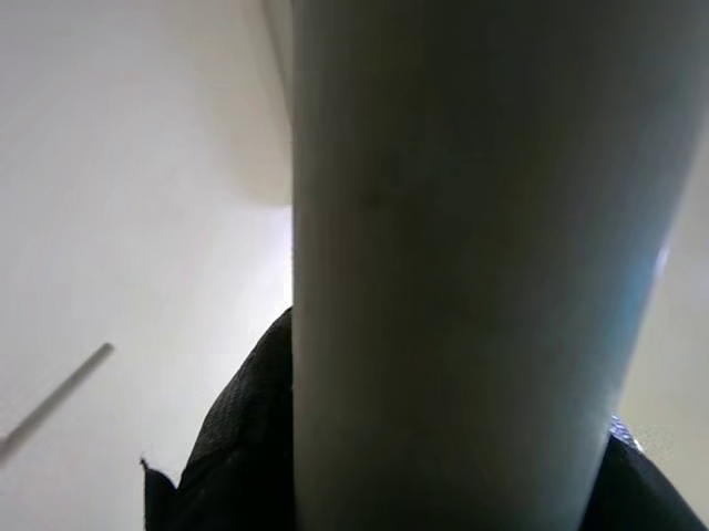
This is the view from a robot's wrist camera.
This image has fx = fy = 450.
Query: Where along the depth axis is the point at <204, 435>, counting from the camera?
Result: 6.5 centimetres
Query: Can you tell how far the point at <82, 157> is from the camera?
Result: 77.6 centimetres
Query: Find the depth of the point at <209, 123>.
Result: 84.5 centimetres
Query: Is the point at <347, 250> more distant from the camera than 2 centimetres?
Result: yes
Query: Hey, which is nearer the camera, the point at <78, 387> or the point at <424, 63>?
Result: the point at <424, 63>
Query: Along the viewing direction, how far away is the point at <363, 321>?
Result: 5.9 centimetres
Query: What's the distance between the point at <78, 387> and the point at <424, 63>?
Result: 91.2 centimetres
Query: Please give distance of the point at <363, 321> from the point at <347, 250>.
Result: 0.9 centimetres
